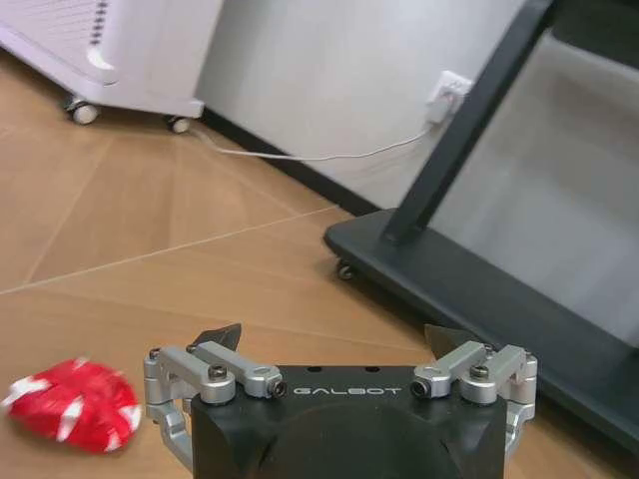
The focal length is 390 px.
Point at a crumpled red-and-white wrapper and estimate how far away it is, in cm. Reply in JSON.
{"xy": [72, 404], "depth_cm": 27.2}
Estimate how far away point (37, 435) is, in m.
0.281
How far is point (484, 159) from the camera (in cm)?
94.4
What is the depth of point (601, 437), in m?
0.624
